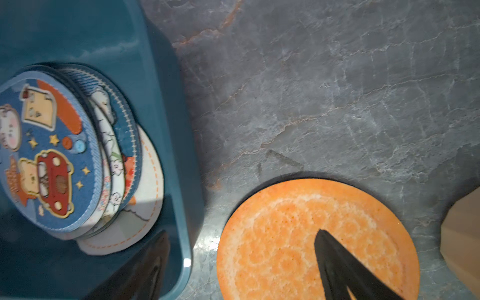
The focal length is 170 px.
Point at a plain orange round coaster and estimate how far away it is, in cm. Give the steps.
Pixel: (272, 246)
Edges: (220, 239), (411, 239)
Apparent size = 411 - 220 = 191 px
Real size ≈ 19.2 cm
Distance = focal length · real size / apparent size = 170 · 19.2 / 191 = 17.1 cm
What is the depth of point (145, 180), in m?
0.201
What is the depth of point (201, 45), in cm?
16.8
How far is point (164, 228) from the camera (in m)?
0.208
